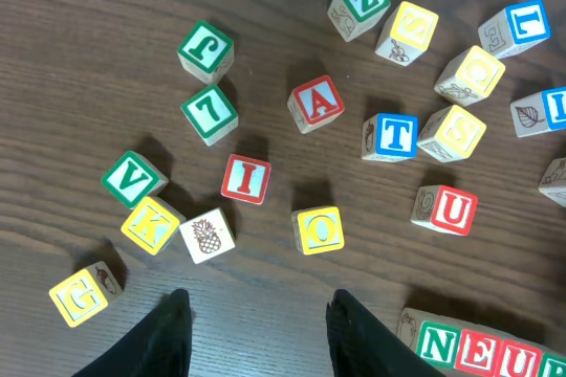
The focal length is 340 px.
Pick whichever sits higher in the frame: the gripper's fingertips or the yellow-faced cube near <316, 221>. In the frame, the yellow-faced cube near <316, 221> appears higher than the gripper's fingertips.
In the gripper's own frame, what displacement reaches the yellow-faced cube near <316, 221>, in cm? You'd move 4.2 centimetres to the right, 5.3 centimetres down and 13.3 centimetres forward.
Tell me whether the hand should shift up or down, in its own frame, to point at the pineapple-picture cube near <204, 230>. You'd move down.
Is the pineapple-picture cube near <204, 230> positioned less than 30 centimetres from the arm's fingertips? Yes.
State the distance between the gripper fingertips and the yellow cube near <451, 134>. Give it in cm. About 22.0 centimetres straight-line.
